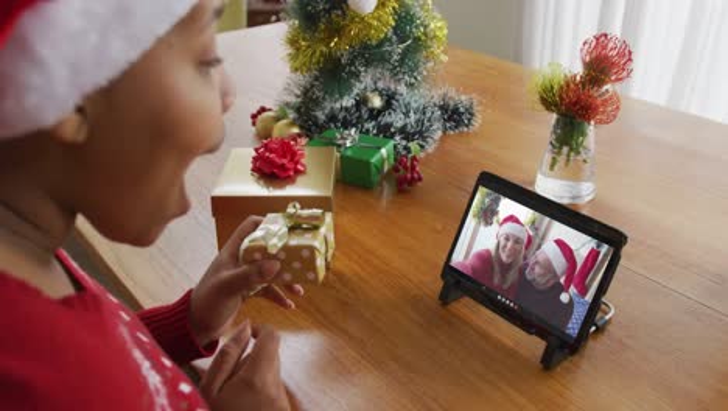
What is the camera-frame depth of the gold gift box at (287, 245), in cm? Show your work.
Edges: (240, 246), (334, 246)
True size parallel to the image plane: about 10.1 cm
Size in the image = 334 - 240 = 94 px
Focal length: about 700 px
Distance = focal length * true size / size in the image = 700 * 10.1 / 94 = 75.2 cm
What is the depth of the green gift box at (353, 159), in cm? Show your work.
Edges: (307, 143), (395, 159)
True size parallel to the image plane: about 13.2 cm
Size in the image = sqrt((395 - 307)^2 + (159 - 143)^2) = 89 px
Distance = focal length * true size / size in the image = 700 * 13.2 / 89 = 103.8 cm
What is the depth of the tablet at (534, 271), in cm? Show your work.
Edges: (458, 223), (608, 290)
True size parallel to the image plane: about 17.1 cm
Size in the image = sqrt((608 - 458)^2 + (290 - 223)^2) = 164 px
Distance = focal length * true size / size in the image = 700 * 17.1 / 164 = 73.0 cm
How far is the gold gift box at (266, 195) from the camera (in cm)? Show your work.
Edges: (210, 198), (334, 198)
True size parallel to the image plane: about 15.8 cm
Size in the image = 334 - 210 = 124 px
Distance = focal length * true size / size in the image = 700 * 15.8 / 124 = 89.2 cm
